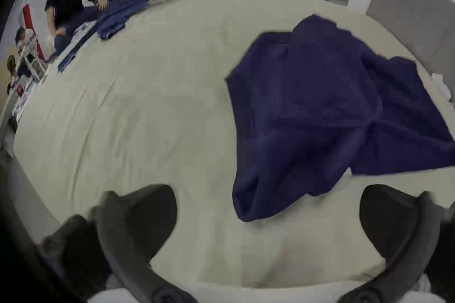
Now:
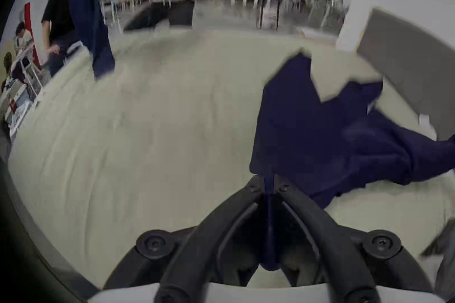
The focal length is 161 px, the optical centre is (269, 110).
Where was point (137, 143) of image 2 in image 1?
[146, 71]
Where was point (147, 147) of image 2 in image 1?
[156, 72]
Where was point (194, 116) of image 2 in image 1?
[207, 45]
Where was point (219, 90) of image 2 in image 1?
[231, 27]
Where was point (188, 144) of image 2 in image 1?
[201, 65]
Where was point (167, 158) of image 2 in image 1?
[177, 77]
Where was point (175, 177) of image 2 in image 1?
[185, 91]
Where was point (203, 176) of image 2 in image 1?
[215, 89]
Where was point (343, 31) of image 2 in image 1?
out of view
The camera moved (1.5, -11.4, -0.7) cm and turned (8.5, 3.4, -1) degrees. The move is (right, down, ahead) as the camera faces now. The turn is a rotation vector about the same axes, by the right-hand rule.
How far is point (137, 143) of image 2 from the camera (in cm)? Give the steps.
Same point in image 1: (146, 71)
Lens distortion: too large to triangulate
Depth: about 25.4 cm
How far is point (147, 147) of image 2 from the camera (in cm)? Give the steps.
Same point in image 1: (156, 72)
Lens distortion: too large to triangulate
Depth: about 25.5 cm
